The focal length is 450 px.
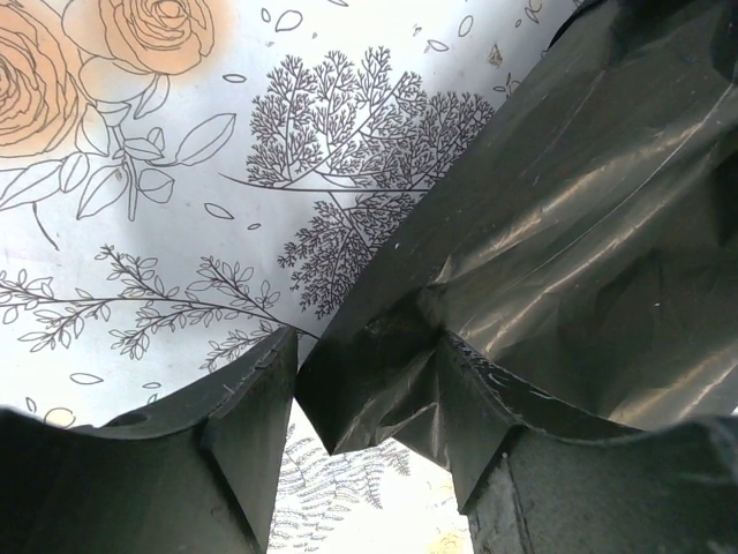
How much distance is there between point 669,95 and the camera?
4.23 inches

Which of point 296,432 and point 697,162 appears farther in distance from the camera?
point 296,432

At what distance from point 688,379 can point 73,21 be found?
193mm

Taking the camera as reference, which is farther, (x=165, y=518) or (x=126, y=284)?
(x=126, y=284)

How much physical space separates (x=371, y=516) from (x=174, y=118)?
17.4cm

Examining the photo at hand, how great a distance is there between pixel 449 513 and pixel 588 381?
0.12 metres

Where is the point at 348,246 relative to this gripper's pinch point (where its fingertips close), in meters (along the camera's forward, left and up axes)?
(0.004, 0.006, 0.031)

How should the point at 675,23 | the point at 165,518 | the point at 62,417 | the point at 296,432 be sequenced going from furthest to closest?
the point at 296,432 → the point at 62,417 → the point at 675,23 → the point at 165,518

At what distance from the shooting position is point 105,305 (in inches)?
4.99

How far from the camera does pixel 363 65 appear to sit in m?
0.14

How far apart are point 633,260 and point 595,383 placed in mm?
38

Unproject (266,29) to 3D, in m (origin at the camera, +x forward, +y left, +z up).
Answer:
(0.123, 0.029, 0.070)

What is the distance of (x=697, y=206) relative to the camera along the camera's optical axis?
121mm

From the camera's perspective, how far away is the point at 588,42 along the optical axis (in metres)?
0.12

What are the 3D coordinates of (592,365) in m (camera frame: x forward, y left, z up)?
(0.134, -0.066, -0.025)

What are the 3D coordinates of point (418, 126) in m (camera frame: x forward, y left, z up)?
(0.151, -0.016, 0.052)

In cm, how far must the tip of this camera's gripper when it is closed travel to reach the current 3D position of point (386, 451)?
6.7

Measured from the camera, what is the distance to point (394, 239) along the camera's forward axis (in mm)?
142

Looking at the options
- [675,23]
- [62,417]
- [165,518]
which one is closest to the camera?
[165,518]

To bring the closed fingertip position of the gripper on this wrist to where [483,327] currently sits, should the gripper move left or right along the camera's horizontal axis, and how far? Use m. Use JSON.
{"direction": "right", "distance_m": 0.035}

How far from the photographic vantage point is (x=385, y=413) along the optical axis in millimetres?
125

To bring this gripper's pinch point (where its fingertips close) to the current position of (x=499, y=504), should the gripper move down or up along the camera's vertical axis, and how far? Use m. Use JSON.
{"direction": "down", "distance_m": 0.021}

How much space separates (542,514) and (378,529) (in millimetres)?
160

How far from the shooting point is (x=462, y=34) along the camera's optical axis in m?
0.15

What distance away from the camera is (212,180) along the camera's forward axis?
0.423 feet

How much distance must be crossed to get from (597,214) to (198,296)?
0.12 meters

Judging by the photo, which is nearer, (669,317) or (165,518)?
(165,518)
